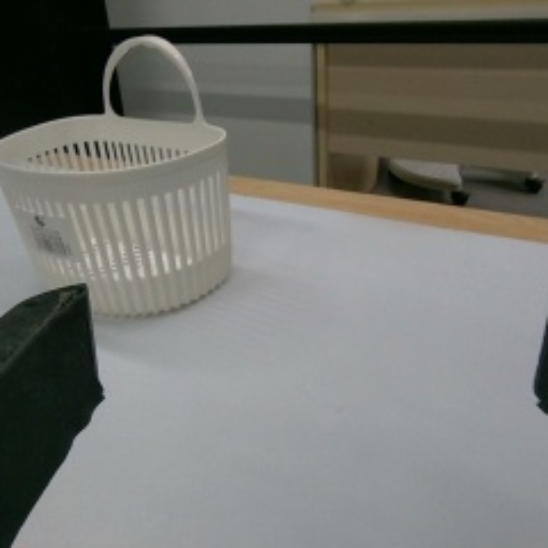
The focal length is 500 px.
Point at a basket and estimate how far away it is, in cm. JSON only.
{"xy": [113, 179], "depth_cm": 26.4}
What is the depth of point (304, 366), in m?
0.269
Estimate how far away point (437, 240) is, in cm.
38.5
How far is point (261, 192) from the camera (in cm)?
54.2
